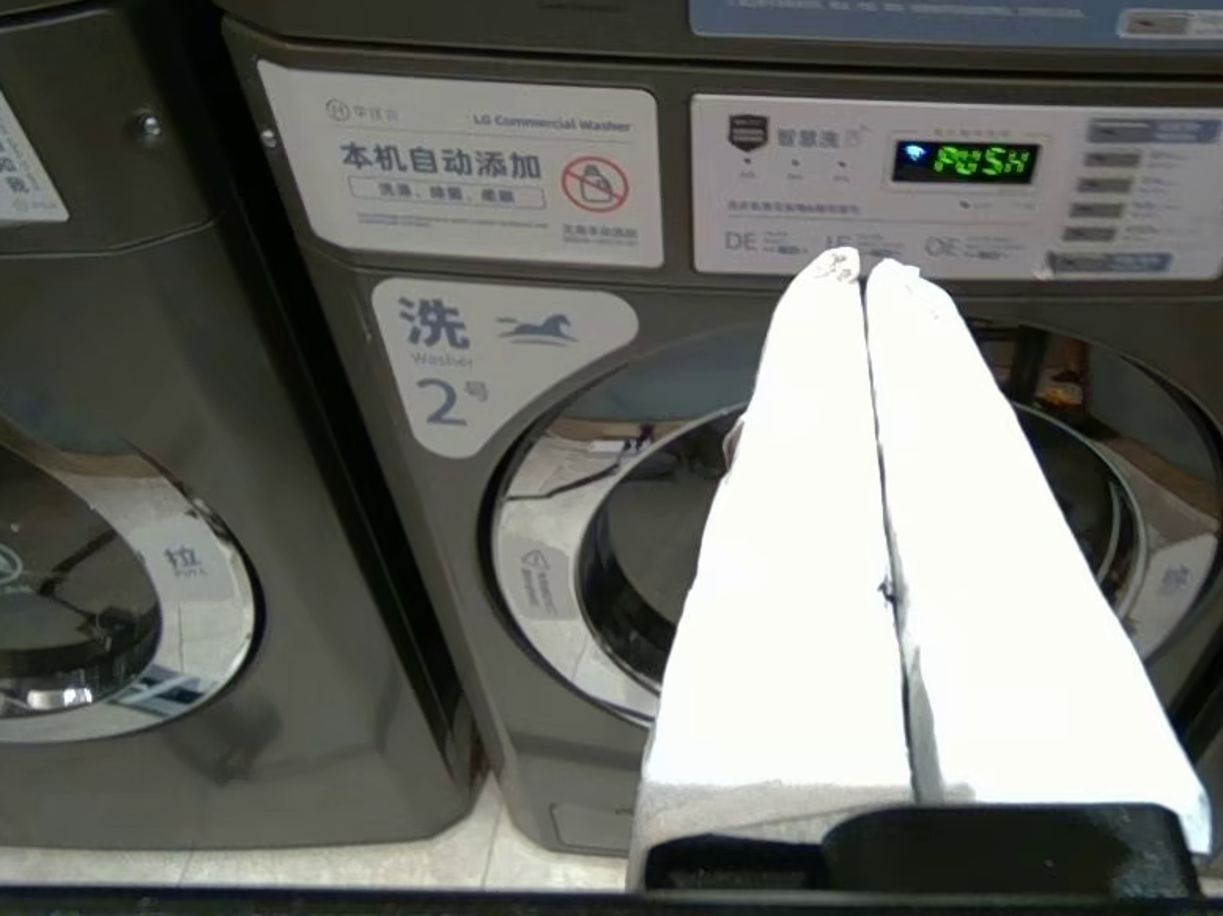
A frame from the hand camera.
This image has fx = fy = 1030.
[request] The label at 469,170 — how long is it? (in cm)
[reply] 18.8 cm
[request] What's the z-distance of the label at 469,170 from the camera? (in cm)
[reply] 51.3 cm
